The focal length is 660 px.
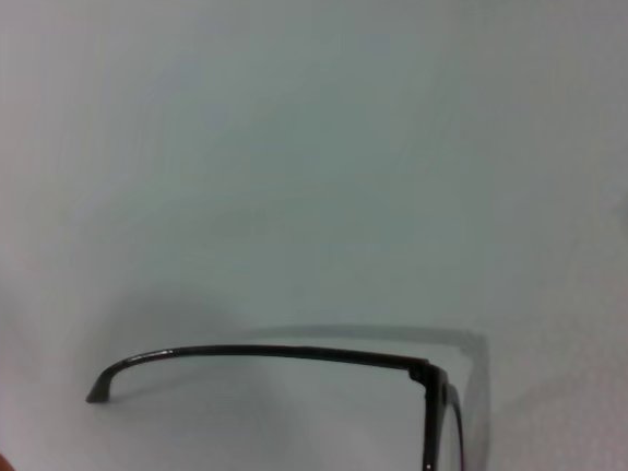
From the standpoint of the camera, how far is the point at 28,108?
32.9cm

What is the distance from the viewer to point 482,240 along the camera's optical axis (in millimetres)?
243

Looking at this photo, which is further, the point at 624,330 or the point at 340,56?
the point at 340,56

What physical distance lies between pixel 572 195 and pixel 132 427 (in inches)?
7.38

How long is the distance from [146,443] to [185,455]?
0.02 m

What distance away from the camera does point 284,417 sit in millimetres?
243

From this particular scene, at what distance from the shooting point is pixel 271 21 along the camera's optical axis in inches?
11.85

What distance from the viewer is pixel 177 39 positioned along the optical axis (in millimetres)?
314

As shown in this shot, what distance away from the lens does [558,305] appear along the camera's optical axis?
0.23 metres

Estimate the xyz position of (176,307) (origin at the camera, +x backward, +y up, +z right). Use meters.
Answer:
(-0.270, -0.029, -0.056)

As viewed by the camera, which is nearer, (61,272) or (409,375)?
(409,375)

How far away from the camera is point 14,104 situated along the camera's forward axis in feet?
1.09

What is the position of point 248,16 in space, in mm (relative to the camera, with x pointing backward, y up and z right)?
(-306, 101, -30)

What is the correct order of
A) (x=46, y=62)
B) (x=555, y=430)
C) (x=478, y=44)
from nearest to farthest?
(x=555, y=430)
(x=478, y=44)
(x=46, y=62)

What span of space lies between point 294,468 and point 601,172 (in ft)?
0.50

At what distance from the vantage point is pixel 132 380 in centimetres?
26.6

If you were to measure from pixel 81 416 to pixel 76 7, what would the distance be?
0.20 metres

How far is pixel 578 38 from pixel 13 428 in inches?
10.79

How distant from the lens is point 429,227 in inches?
9.85

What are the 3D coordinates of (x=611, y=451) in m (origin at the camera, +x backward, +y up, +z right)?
(-0.209, -0.068, 0.093)

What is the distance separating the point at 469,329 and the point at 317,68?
0.424ft

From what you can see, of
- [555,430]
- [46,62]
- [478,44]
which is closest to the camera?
[555,430]
